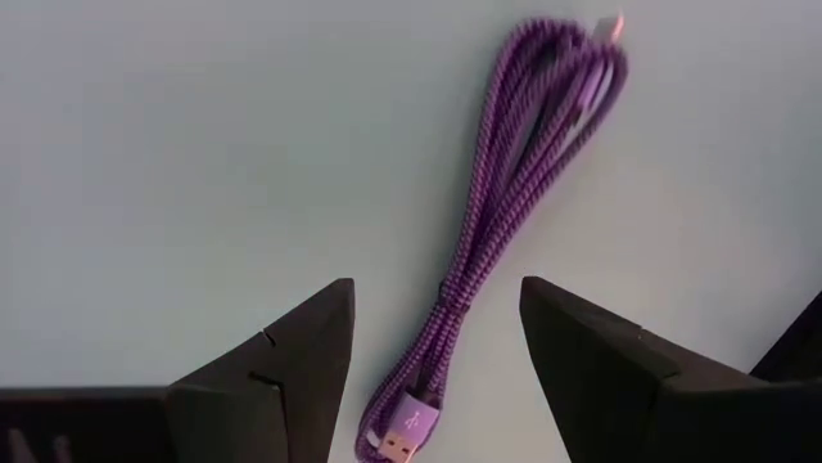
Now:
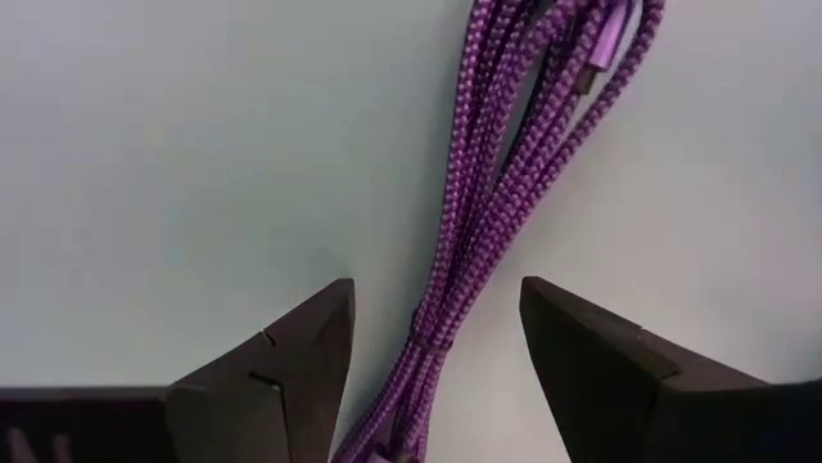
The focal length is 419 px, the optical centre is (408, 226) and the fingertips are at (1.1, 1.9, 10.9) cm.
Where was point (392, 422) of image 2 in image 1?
[419, 370]
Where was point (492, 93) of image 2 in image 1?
[507, 122]
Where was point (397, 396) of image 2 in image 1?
[425, 348]
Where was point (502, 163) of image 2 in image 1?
[512, 172]
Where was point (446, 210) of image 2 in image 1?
[470, 206]
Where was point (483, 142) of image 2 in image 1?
[499, 156]
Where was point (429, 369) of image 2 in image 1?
[451, 327]
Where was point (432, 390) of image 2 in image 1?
[452, 344]
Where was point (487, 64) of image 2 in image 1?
[504, 101]
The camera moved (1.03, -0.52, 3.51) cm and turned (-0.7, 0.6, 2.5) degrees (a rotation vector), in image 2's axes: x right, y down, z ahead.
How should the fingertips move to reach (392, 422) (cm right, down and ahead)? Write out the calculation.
In image 1: (419, 370)
Lens distortion: small
Without the rotation = (419, 370) rotated by (0.7, -0.6, -2.5) degrees = (421, 364)
Parallax in y = 364 - 422 = -58 px
Pixels from centre = 364 - 226 = 138 px
Depth = (focal length * move down - pixels from centre * move ahead) / parallax = (419 * (-0.52) - 138 * 3.51) / (-58) = (-217.88 - 484.38) / (-58) = -702.26 / (-58) = 12.1 cm
Right of the camera = (x - centre x) * depth / focal length = (392 - 408) * 12.1 / 419 = -0.5 cm
Down from the camera = (y - centre y) * depth / focal length = (422 - 226) * 12.1 / 419 = 5.7 cm
From the fingertips = (right, down, depth) - fingertips = (-0.5, 5.7, 12.1) - (1.1, 1.9, 10.9) = (-1.6, 3.8, 1.2) cm
Would closing now pinch that exact spot? no
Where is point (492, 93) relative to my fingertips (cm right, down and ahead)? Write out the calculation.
In image 1: (507, 122)
Lens distortion: small
Without the rotation = (507, 122) rotated by (0.7, -0.6, -2.5) degrees = (498, 113)
Parallax in y = 113 - 93 = 20 px
Pixels from centre = 113 - 226 = -113 px
Depth = (focal length * move down - pixels from centre * move ahead) / parallax = (419 * (-0.52) - (-113) * 3.51) / 20 = (-217.88 - (-396.63)) / 20 = 178.75 / 20 = 8.9 cm
Right of the camera = (x - centre x) * depth / focal length = (492 - 408) * 8.9 / 419 = 1.8 cm
Down from the camera = (y - centre y) * depth / focal length = (93 - 226) * 8.9 / 419 = -2.8 cm
From the fingertips = (right, down, depth) - fingertips = (1.8, -2.8, 8.9) - (1.1, 1.9, 10.9) = (0.7, -4.7, -2.0) cm
Would closing now pinch that exact spot? no
